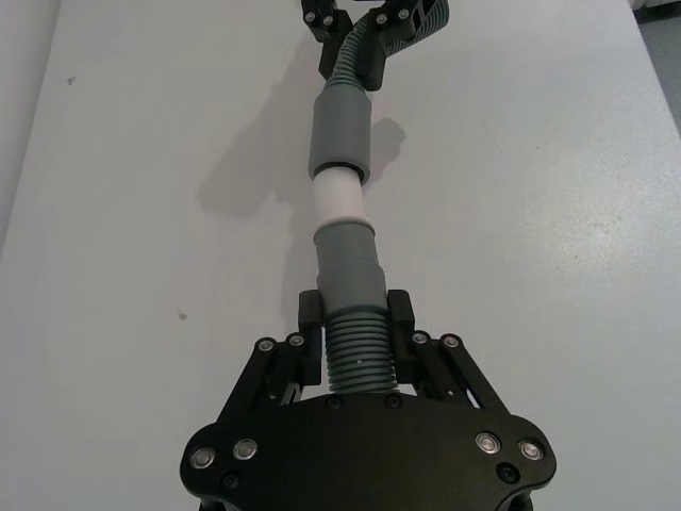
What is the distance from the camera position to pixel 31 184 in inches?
11.59

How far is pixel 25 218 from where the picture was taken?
0.284 meters

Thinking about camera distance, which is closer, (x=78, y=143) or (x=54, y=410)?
(x=54, y=410)

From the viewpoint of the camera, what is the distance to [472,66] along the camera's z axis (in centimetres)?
28.0

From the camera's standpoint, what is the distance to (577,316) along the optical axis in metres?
0.227

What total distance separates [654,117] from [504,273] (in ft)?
0.471

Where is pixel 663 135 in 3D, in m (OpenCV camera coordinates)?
(0.200, -0.075, 0.256)

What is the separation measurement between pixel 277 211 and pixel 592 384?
0.197 metres

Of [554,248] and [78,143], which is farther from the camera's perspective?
[78,143]

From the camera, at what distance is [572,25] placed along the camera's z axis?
11.22 inches

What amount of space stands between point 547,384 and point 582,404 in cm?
1.8

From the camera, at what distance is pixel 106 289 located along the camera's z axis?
0.257 m

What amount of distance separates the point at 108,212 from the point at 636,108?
0.350 meters

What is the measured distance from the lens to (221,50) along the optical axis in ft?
1.025

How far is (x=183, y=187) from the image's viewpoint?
0.275 m

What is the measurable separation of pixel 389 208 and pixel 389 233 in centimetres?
1.7

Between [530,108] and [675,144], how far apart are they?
87 millimetres

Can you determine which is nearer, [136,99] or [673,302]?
[673,302]

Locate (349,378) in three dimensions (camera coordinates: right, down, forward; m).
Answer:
(0.003, 0.040, 0.139)

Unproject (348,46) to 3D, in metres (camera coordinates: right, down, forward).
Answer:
(0.004, -0.095, 0.188)

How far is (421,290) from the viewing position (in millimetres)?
238
